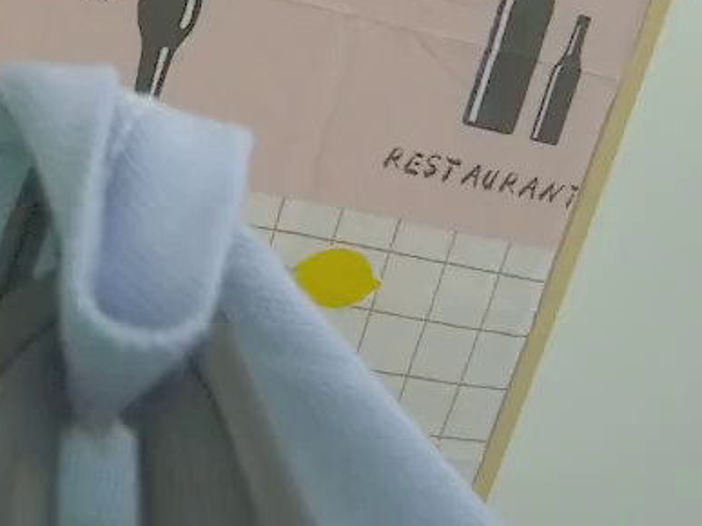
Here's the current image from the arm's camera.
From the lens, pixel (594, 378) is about 47 inches away.
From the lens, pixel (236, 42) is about 25 inches away.
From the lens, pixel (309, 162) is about 28 inches away.
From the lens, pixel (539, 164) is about 31 inches away.
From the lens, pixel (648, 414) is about 49 inches away.
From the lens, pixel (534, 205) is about 32 inches away.
